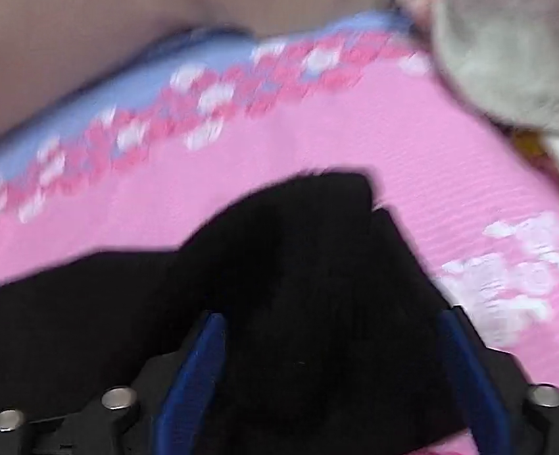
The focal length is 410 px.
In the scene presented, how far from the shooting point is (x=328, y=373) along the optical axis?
0.558 ft

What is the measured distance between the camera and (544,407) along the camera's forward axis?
63 mm

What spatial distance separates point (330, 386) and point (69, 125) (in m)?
0.449

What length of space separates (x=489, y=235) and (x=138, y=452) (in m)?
0.200

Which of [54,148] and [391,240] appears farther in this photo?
[54,148]

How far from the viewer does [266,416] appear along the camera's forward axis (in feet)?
0.551

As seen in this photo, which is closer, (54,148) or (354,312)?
(354,312)

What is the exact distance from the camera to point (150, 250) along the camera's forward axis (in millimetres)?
273

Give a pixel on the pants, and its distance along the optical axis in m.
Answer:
(2, 364), 0.241 m

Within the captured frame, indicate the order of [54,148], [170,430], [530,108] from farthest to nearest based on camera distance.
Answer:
[54,148], [530,108], [170,430]

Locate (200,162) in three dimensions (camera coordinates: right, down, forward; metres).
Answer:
(-0.065, -0.052, 0.325)

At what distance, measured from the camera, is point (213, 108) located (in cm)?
37.3

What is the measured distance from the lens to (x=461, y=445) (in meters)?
0.140

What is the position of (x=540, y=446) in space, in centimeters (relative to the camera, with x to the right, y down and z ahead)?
(4.8, 4.3, 5.8)

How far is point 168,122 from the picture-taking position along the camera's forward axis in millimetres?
381

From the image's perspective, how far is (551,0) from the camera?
207 millimetres

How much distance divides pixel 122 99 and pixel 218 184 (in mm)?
227

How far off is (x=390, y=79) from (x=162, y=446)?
12.64 inches
